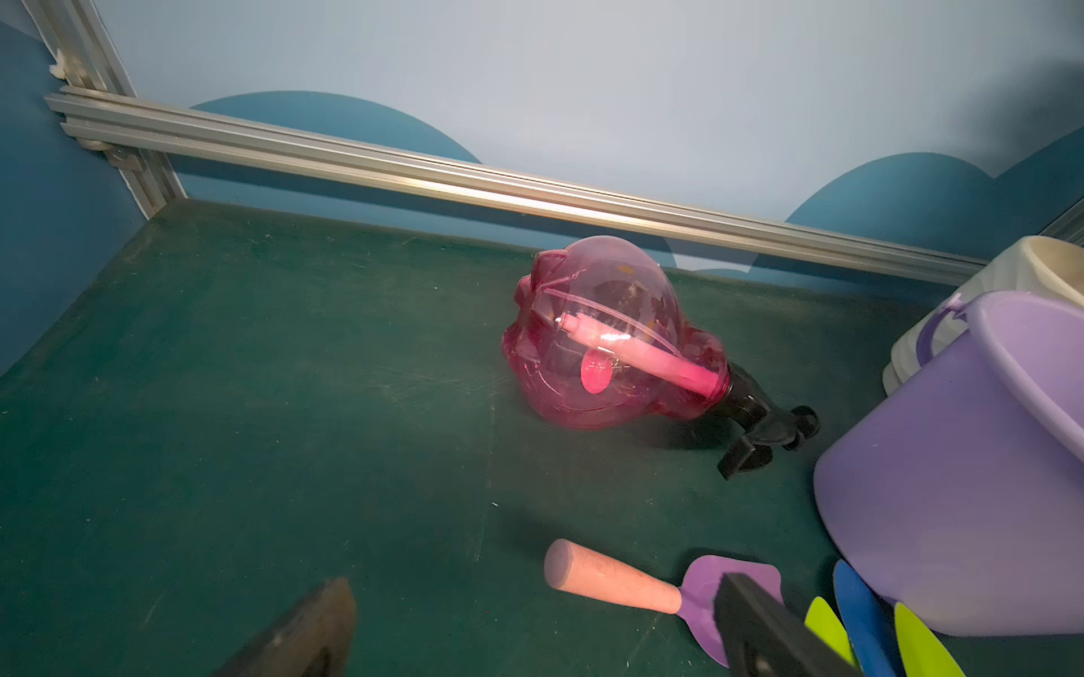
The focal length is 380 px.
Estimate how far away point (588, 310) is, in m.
0.247
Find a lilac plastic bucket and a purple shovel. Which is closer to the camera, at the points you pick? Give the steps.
Lilac plastic bucket: at (950, 485), depth ≈ 23.7 cm
Purple shovel: at (581, 572), depth ≈ 20.4 cm
Depths: 20.4 < 23.7
Closer: purple shovel
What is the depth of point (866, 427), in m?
0.307
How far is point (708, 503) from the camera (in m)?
0.318
